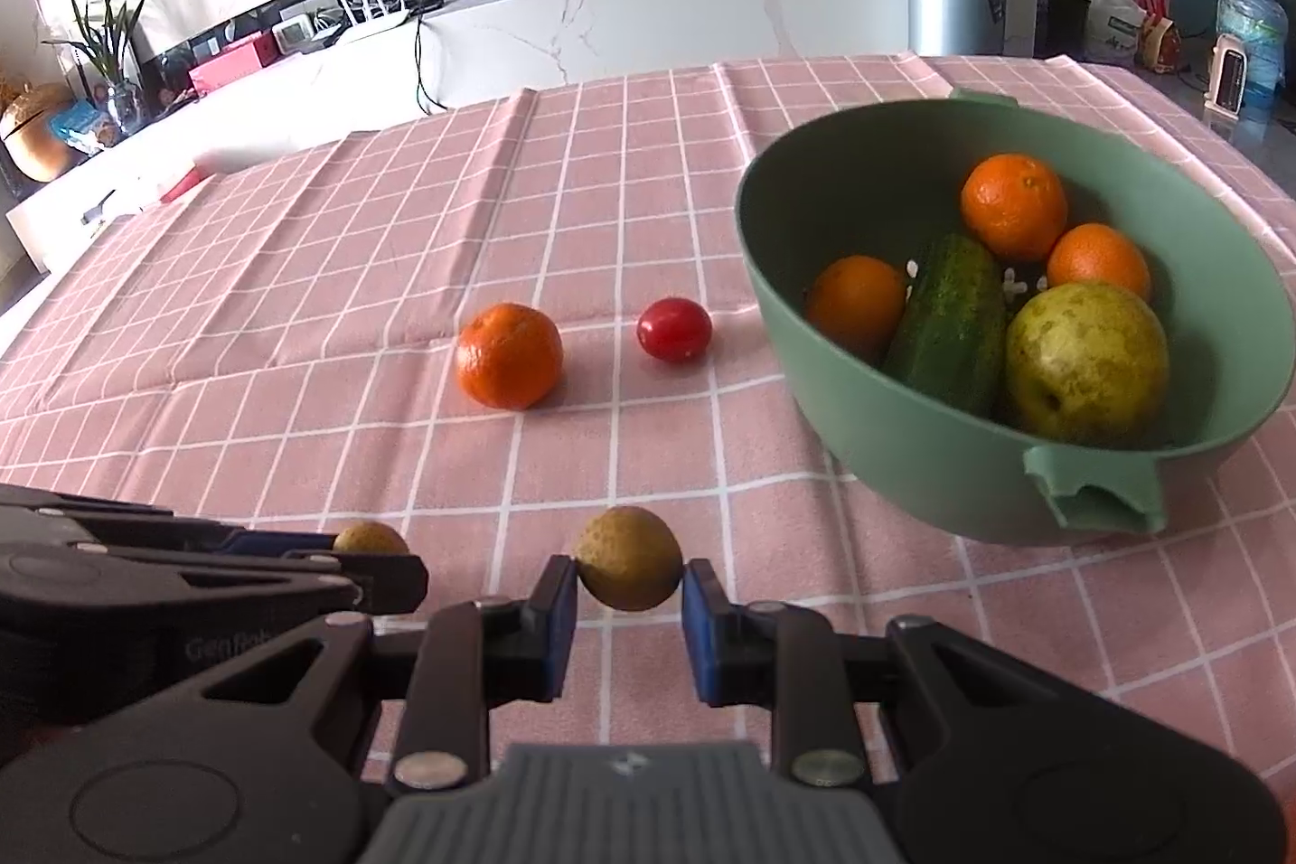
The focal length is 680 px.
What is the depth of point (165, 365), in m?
0.34
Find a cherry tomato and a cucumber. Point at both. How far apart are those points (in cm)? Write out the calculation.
Cherry tomato: at (674, 329), depth ~ 26.0 cm
Cucumber: at (945, 353), depth ~ 17.8 cm
Gap across the image ~ 7.4 cm
Depth gap = 26.0 - 17.8 = 8.2 cm
Total distance = sqrt(gap across the image**2 + depth gap**2) = sqrt(7.4**2 + 8.2**2) = 11.0 cm
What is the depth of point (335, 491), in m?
0.26
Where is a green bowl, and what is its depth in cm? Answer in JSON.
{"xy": [869, 178], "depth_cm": 25.1}
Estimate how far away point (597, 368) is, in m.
0.28
